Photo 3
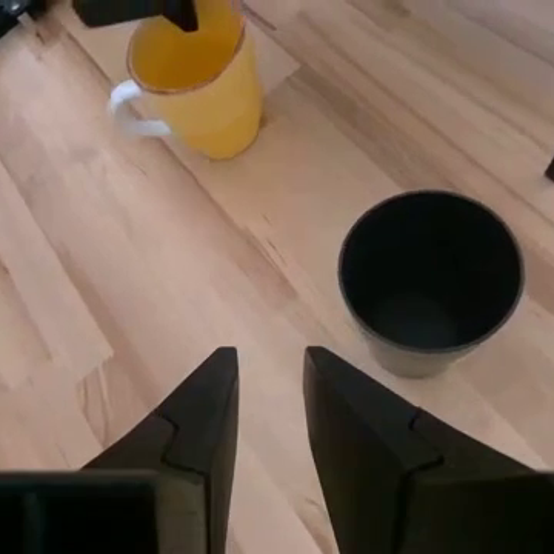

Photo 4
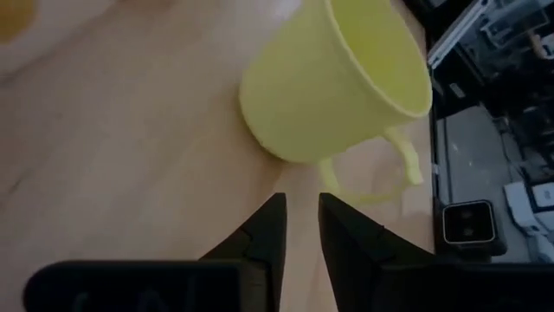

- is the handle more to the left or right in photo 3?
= left
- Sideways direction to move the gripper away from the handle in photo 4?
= left
